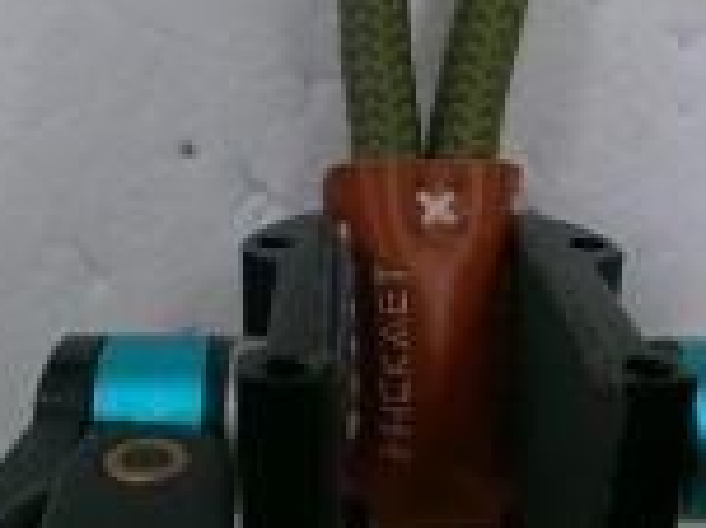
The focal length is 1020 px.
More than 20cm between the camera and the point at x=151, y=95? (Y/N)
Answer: N
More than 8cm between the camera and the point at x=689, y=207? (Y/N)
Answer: Y
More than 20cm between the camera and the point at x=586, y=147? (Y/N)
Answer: N
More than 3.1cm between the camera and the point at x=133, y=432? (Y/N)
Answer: Y
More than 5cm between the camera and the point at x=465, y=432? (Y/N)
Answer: Y
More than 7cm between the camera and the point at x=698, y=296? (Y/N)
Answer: Y
